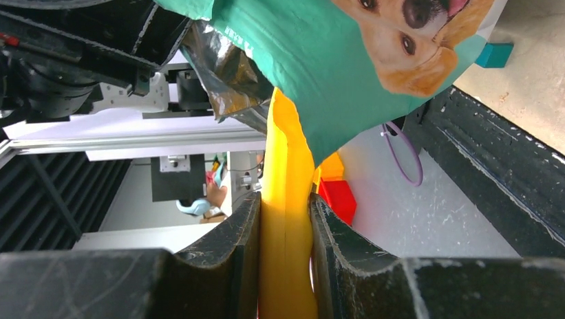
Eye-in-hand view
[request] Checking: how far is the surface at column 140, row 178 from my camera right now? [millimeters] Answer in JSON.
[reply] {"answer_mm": 3721}
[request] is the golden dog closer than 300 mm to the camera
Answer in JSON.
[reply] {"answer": true}
